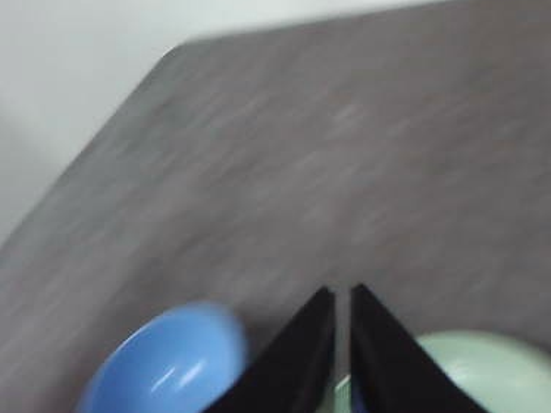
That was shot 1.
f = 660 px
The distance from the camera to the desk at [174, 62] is 40.4 inches.
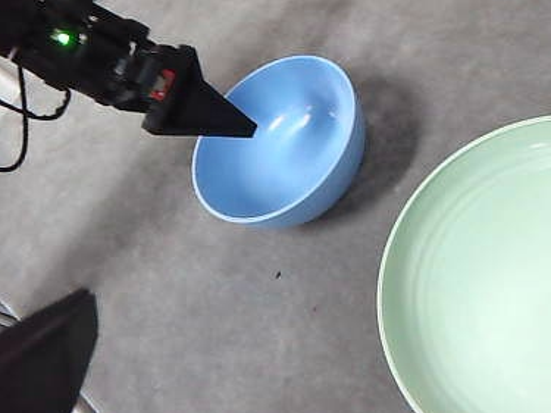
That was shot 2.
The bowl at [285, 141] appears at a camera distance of 20.5 inches.
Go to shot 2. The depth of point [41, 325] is 4.4 inches.
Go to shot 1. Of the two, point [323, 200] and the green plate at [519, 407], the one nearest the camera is the green plate at [519, 407].
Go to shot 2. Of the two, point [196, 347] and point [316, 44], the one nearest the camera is point [196, 347].
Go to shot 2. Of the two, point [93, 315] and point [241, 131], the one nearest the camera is point [93, 315].
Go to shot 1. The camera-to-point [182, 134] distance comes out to 33.5 inches.
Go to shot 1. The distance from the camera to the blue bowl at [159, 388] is 22.1 inches.
